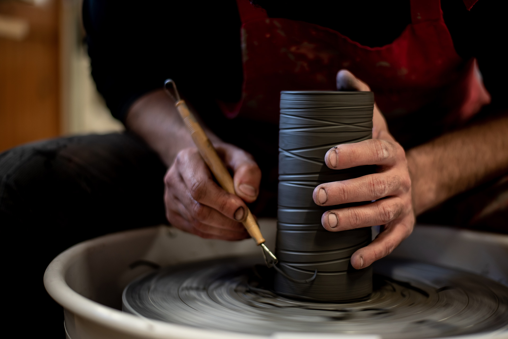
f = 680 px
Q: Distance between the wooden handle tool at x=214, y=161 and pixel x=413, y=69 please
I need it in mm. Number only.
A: 232
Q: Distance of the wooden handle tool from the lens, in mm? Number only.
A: 585
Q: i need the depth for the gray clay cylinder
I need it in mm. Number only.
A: 533
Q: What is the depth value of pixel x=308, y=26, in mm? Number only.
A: 638
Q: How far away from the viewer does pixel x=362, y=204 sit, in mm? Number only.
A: 535
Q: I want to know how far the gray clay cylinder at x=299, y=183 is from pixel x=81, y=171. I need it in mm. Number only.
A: 283
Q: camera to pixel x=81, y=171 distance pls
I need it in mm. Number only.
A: 714
